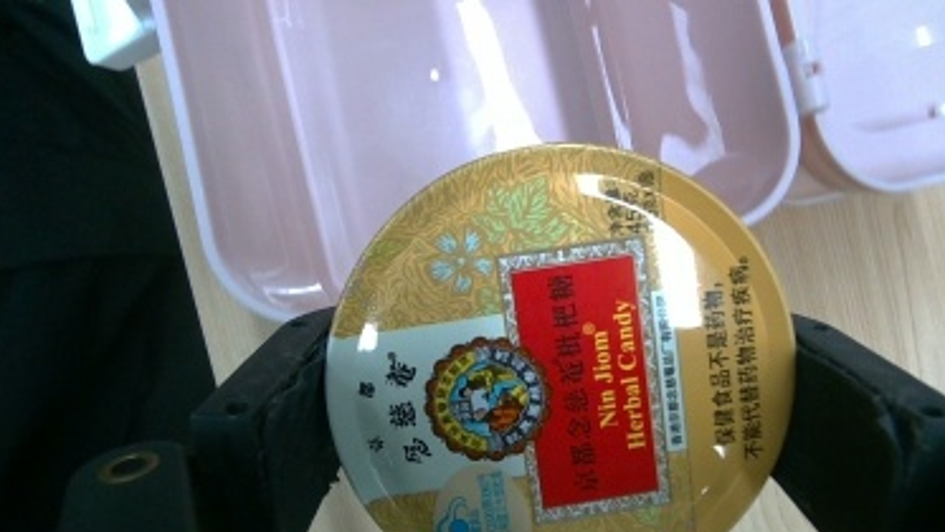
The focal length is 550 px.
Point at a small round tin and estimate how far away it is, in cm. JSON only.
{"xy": [558, 361], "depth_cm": 7.8}
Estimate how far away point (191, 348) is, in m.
0.316
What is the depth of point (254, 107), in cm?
24.8
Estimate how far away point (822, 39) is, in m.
0.185
